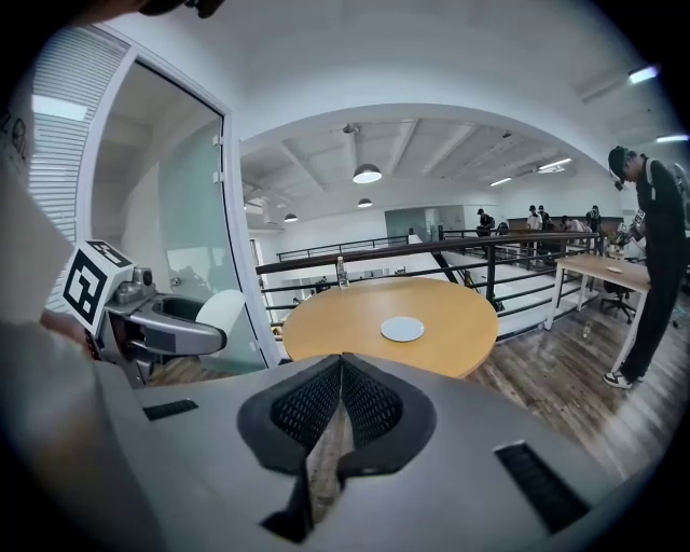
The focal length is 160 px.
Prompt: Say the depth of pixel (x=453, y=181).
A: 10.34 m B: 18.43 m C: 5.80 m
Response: C

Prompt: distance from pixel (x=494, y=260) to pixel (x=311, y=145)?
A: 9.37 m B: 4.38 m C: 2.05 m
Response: B

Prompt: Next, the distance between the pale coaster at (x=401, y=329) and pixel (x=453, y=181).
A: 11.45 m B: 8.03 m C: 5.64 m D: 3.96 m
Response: B

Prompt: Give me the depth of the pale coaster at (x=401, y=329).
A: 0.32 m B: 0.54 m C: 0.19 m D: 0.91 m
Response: B

